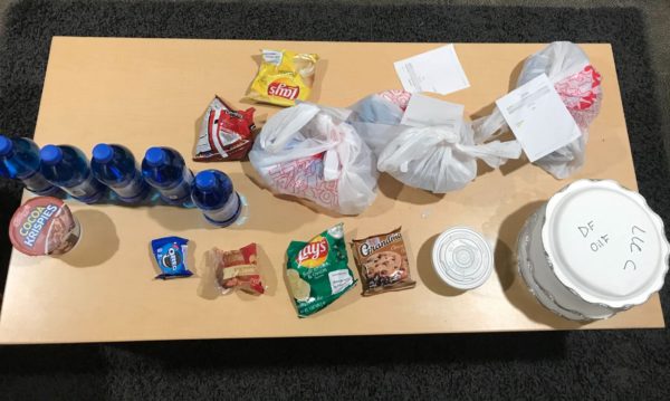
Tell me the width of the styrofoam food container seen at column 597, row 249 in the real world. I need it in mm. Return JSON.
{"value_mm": 212}

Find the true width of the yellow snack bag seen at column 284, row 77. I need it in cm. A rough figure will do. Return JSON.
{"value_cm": 11}

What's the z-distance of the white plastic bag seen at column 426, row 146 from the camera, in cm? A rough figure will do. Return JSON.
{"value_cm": 101}

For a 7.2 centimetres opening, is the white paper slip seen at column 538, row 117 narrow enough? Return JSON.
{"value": false}

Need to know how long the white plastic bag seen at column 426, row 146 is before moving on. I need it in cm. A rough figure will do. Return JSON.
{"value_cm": 29}

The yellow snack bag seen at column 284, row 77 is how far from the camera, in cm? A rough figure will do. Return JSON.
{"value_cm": 114}

